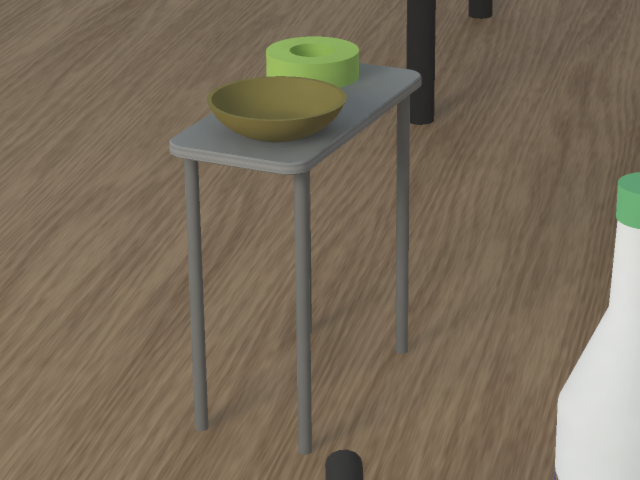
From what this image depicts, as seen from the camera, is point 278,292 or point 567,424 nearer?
point 567,424

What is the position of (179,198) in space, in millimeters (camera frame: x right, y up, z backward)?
(-126, 37, -1656)

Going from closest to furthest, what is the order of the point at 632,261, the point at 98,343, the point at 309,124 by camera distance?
the point at 632,261 < the point at 309,124 < the point at 98,343

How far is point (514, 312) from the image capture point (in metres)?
1.430

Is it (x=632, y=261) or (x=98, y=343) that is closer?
(x=632, y=261)

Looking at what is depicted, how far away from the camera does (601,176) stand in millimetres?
1695

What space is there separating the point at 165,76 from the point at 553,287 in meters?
0.654

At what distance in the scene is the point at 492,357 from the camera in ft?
4.460

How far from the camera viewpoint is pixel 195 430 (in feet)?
4.142

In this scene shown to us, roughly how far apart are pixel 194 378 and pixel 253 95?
0.195m

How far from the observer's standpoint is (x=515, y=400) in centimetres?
129.7

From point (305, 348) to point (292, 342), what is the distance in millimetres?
187

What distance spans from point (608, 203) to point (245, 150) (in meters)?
0.565

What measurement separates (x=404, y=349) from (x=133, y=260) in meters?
0.279

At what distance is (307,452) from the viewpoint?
1.230 meters

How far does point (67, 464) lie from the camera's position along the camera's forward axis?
122.2cm

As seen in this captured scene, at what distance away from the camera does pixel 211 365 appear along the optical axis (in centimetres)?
135.2

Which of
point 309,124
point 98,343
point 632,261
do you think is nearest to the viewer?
point 632,261

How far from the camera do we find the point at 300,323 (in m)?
1.193

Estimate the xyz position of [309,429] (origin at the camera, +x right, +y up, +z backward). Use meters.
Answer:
(-0.007, -0.125, -1.224)

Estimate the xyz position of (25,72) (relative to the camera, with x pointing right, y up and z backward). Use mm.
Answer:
(-318, 181, -2000)

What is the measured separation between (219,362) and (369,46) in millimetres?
790

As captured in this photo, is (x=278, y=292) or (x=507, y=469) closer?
(x=507, y=469)
